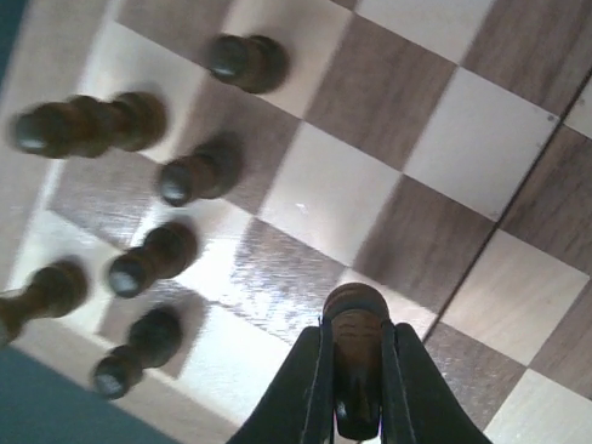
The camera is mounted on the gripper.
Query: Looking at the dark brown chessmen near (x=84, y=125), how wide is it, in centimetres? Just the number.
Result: 1.4
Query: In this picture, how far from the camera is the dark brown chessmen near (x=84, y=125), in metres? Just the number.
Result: 0.103
